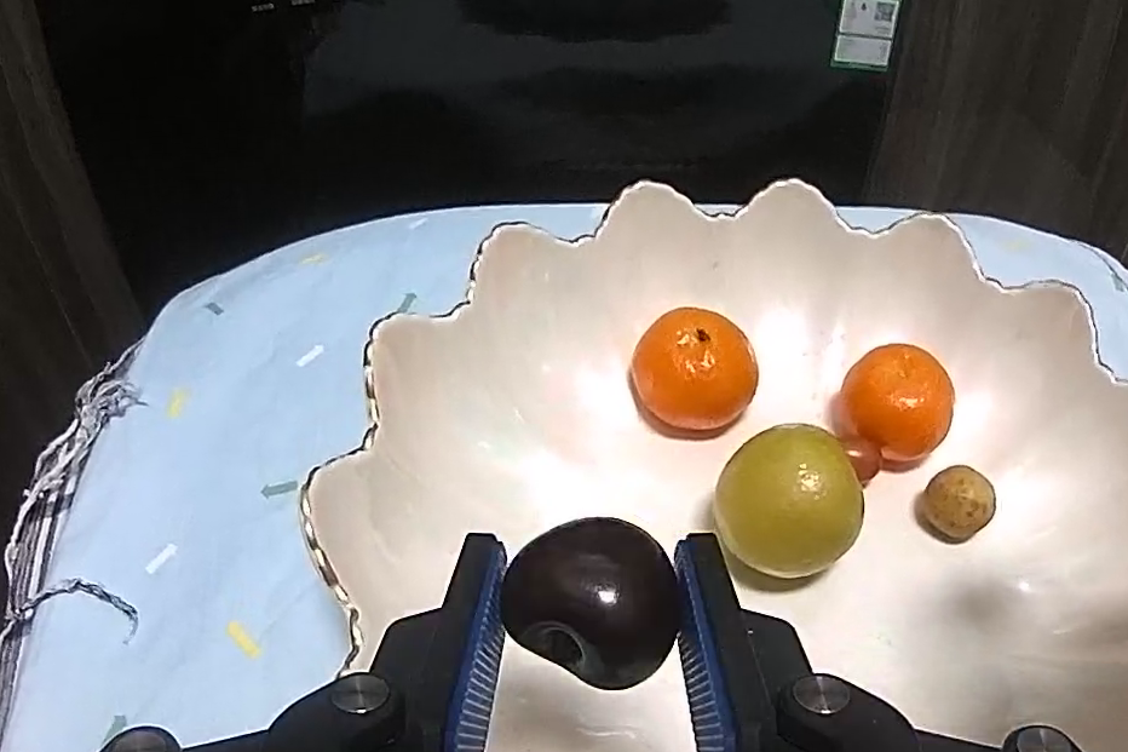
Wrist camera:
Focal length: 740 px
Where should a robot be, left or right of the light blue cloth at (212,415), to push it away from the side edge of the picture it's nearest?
left
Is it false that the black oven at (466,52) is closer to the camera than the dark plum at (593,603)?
yes
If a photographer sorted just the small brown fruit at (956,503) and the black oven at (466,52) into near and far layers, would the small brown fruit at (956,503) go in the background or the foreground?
the foreground
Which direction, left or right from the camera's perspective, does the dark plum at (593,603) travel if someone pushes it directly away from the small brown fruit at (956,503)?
left
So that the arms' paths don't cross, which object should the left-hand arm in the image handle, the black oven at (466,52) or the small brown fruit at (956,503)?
the black oven
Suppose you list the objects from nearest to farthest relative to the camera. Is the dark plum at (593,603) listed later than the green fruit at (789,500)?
no
